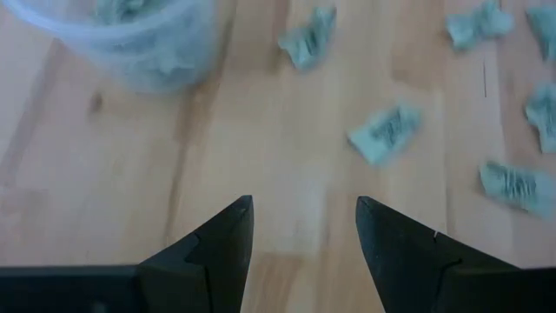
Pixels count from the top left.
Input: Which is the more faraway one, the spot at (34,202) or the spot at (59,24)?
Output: The spot at (34,202) is the farther one.
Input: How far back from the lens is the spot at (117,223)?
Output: The depth is 18.1 cm.
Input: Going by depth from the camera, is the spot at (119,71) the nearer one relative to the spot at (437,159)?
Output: Yes.
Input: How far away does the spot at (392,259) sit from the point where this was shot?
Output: Looks like 7.9 cm.
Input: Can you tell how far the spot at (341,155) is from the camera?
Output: It's roughly 20.1 cm from the lens.
